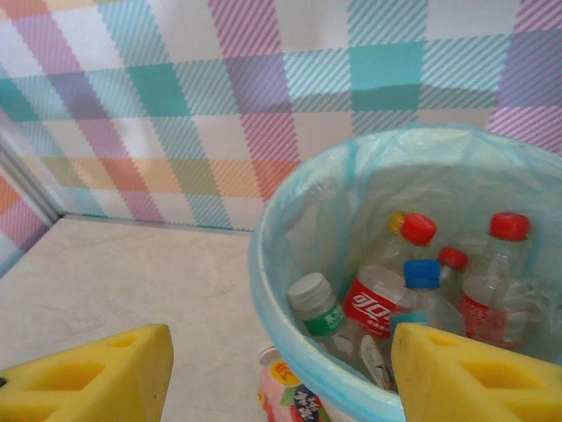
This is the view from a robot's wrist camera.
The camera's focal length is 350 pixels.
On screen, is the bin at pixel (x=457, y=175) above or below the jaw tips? above
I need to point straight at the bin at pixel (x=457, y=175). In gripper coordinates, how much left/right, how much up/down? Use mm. 182 right, 49 down
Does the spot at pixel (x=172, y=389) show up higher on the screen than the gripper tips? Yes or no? no
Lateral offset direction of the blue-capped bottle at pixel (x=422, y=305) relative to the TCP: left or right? right
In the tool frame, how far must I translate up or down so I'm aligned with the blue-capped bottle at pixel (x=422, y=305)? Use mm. 138 down
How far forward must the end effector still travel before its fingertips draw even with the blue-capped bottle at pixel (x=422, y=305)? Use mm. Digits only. 172
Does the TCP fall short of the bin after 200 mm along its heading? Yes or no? yes
